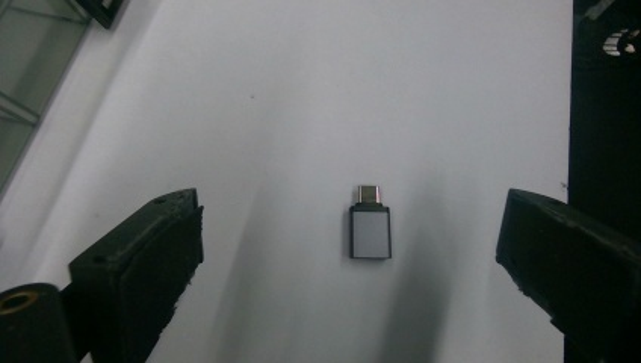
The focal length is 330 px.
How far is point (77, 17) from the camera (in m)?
0.139
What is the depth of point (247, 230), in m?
0.122
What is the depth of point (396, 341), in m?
0.114
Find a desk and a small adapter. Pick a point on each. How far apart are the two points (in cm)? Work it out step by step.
Desk: pixel (424, 91), depth ≈ 14.0 cm
Small adapter: pixel (369, 230), depth ≈ 11.8 cm
Difference in the image plane ≈ 6.2 cm
Depth difference = 14.0 - 11.8 = 2.2 cm
Total distance = √(difference in the image plane² + depth difference²) = √(6.2² + 2.2²) = 6.6 cm
